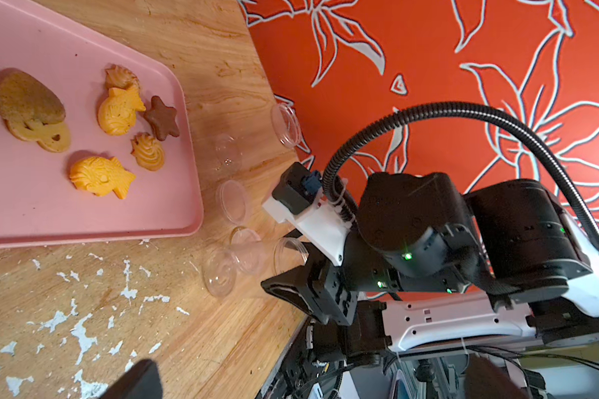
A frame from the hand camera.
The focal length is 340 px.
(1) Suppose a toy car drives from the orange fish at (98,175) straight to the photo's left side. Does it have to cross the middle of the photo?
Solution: no
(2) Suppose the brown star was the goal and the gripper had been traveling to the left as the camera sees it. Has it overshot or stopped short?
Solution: stopped short
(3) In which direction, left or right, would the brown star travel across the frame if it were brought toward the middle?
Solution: right
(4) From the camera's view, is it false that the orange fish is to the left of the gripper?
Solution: no
